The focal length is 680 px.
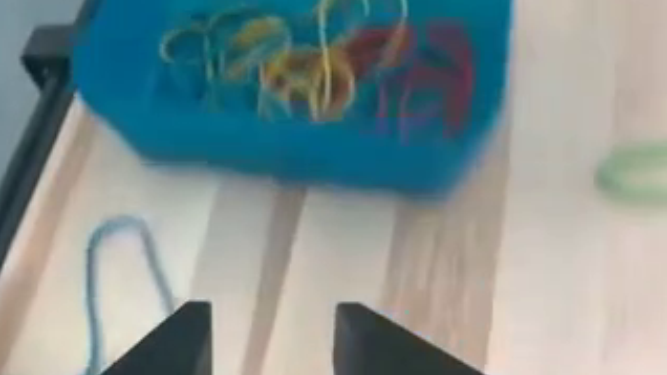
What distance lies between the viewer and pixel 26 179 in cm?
34.6

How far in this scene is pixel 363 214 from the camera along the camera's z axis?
1.085 feet

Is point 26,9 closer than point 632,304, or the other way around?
point 632,304

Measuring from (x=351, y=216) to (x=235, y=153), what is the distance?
6.2 centimetres

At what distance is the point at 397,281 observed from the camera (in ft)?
1.033

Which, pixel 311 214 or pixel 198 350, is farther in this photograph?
pixel 311 214

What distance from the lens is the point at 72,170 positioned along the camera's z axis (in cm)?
34.7

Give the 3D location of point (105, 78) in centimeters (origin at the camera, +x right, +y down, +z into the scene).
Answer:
(-10.8, -5.2, 31.3)

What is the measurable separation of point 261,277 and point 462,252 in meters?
0.091

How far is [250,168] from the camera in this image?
0.332m

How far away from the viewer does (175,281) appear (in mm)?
316

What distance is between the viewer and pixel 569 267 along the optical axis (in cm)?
31.7

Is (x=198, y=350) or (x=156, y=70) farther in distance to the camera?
(x=156, y=70)

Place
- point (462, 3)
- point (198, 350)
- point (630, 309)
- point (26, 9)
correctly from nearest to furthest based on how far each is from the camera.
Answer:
1. point (198, 350)
2. point (630, 309)
3. point (462, 3)
4. point (26, 9)

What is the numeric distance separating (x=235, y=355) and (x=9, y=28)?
4.802 ft

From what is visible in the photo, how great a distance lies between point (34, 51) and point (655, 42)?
332 mm

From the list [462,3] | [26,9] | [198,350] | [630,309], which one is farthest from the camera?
[26,9]

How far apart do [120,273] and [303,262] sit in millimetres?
88

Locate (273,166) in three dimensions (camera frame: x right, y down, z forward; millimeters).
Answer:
(-29, -10, 324)

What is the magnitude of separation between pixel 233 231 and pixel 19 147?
0.135 metres

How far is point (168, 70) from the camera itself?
0.372 m

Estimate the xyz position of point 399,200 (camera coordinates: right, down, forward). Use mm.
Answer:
(29, 6, 334)

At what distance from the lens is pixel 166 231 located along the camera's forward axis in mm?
329
